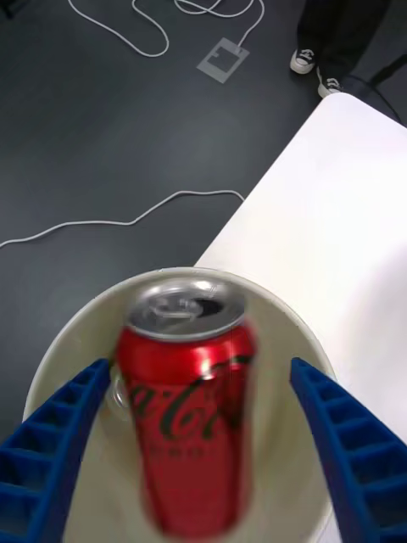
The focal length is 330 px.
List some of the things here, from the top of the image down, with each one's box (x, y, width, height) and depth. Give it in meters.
1. black sneaker: [290, 48, 25, 27]; 1.494 m
2. black sneaker: [317, 69, 26, 29]; 1.455 m
3. beige round bowl: [24, 268, 308, 275]; 0.234 m

